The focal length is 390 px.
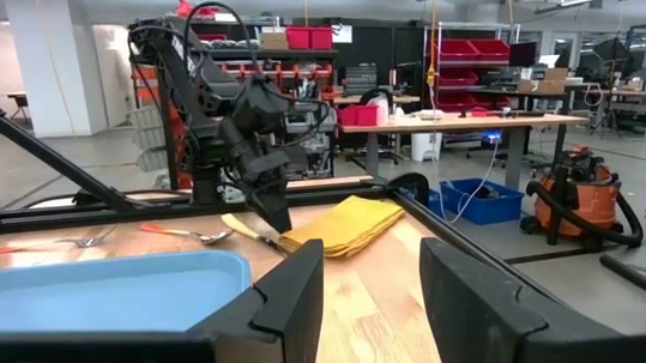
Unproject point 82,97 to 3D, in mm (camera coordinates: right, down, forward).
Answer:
(-3008, -1046, 4901)

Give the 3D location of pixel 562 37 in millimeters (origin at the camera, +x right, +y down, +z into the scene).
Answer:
(3311, -1984, 5255)

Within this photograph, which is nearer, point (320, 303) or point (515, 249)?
point (320, 303)

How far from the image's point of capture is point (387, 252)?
56.2cm

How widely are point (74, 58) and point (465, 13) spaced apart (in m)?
5.021

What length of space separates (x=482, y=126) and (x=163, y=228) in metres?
2.223

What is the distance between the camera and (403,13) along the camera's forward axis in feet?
16.586

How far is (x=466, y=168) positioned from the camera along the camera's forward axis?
3690mm

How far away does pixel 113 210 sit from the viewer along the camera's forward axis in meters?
0.700

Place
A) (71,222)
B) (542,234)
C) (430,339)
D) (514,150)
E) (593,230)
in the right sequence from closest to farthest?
(430,339) → (71,222) → (593,230) → (542,234) → (514,150)

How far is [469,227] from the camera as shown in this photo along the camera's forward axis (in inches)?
103.23

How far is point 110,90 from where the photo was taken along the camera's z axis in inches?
214.85

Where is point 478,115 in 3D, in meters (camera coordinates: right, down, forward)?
(1.108, -0.467, 2.729)

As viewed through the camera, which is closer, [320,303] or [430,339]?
[320,303]

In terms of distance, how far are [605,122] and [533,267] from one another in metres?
4.401

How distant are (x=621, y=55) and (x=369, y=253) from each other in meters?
6.189

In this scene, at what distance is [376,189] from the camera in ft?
2.616

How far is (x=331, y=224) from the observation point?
2.080 feet

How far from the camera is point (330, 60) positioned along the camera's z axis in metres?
2.222

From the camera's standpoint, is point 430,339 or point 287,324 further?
point 430,339

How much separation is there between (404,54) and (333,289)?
4.443 m

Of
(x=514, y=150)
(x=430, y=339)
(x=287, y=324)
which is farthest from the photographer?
(x=514, y=150)

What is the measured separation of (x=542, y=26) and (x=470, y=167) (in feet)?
9.581
